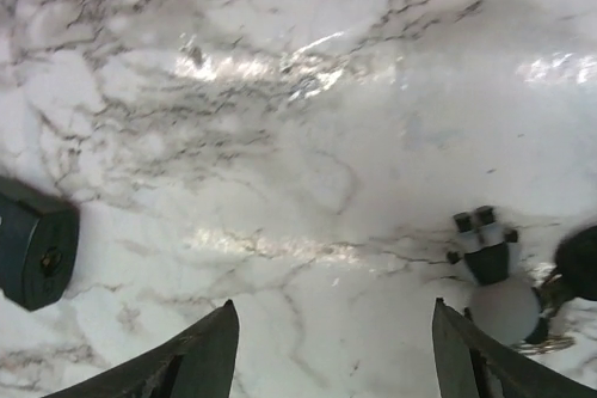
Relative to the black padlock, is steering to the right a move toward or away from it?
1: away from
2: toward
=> 1: away from
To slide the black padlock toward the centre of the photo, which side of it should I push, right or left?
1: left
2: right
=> 1: left
